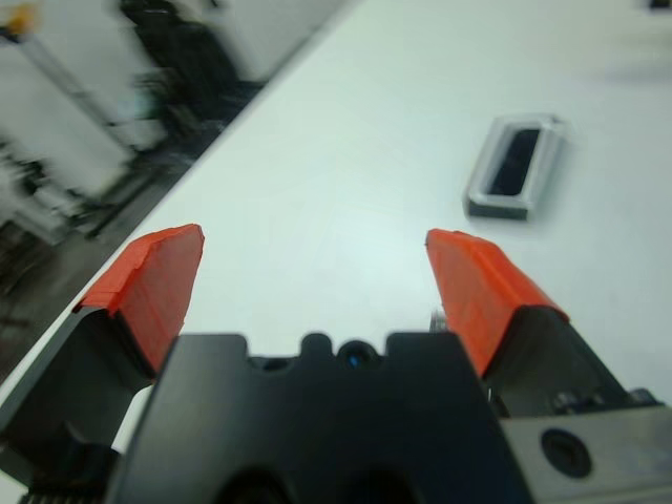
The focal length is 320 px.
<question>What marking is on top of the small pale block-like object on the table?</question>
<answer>A dark rectangular panel</answer>
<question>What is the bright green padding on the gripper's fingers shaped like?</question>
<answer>The padding is orange-red, not green; it looks like angled wedges</answer>
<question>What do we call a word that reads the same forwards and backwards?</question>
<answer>A palindrome</answer>
<question>which is deeper the surface at [279, 37] or the desk at [347, 158]</question>
<answer>the surface at [279, 37]</answer>
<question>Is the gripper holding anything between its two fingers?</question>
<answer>No, nothing</answer>
